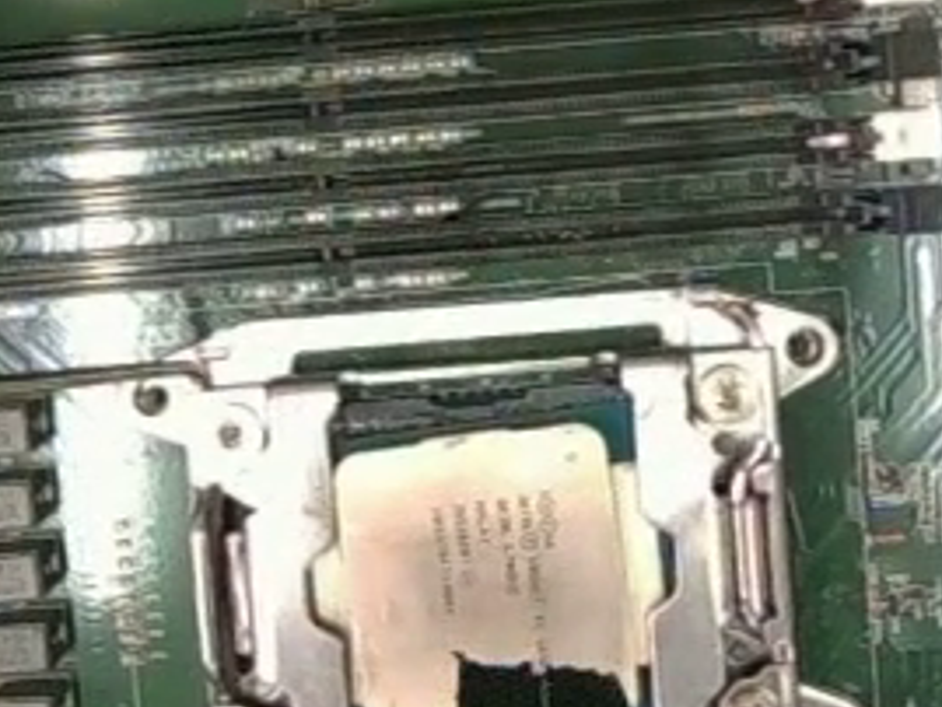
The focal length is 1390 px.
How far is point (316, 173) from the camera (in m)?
0.20
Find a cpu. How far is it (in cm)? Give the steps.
Location: (467, 547)
Edges: (333, 626), (639, 513)
Span in pixels = √((639 - 333)² + (626 - 513)²) = 326 px
True span ≈ 4.6 cm
Distance from the camera = focal length · true span / span in pixels = 1390 · 4.6 / 326 = 19.6 cm
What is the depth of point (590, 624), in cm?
19.5
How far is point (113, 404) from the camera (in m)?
0.20
